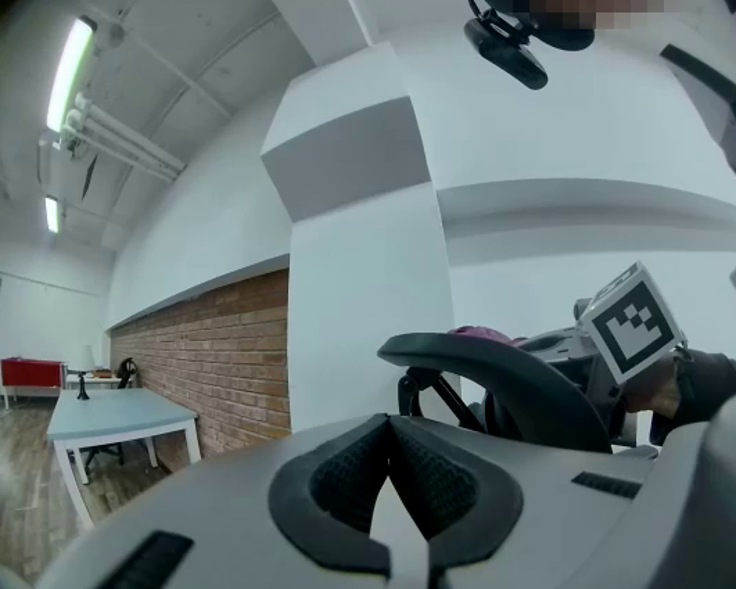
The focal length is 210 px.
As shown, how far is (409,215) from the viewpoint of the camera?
1.490 feet

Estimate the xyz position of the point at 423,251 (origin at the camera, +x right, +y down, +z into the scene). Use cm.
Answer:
(11.5, -9.1, 42.3)

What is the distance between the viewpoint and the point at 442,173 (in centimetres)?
47.3

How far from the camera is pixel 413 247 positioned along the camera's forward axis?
433mm

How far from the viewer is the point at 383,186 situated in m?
0.48

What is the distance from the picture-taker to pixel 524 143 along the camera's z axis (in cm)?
41.1

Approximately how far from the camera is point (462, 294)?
1.801 ft

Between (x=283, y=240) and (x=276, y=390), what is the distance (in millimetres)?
554

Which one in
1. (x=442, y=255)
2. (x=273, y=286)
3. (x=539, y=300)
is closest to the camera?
(x=442, y=255)

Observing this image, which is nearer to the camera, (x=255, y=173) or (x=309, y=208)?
(x=309, y=208)

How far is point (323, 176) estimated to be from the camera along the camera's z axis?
1.629ft

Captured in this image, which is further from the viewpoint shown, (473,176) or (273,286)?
(273,286)

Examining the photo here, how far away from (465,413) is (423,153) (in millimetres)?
509

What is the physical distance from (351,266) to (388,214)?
152 mm

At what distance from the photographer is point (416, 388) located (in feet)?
0.69

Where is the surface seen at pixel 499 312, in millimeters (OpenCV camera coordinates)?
(355, 44, 499)

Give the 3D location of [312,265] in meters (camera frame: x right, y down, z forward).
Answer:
(-0.142, -0.075, 0.527)

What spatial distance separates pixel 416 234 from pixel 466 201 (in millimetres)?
214

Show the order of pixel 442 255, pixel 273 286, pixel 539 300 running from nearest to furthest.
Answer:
1. pixel 442 255
2. pixel 539 300
3. pixel 273 286

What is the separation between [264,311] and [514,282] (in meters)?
0.90

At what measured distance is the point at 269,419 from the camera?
0.71m

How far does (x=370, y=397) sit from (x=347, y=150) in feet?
1.83

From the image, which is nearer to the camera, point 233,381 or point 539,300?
point 539,300
